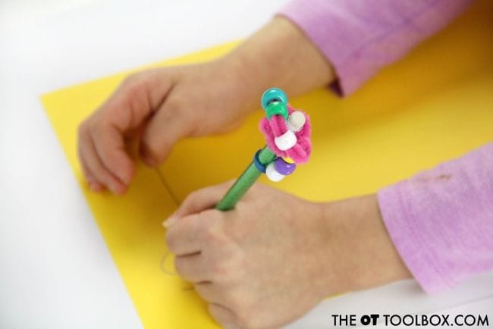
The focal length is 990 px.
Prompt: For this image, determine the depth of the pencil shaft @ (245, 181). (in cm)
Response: 55.4 cm

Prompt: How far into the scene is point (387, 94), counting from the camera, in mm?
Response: 718 mm

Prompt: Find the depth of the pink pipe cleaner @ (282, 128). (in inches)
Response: 18.9 in

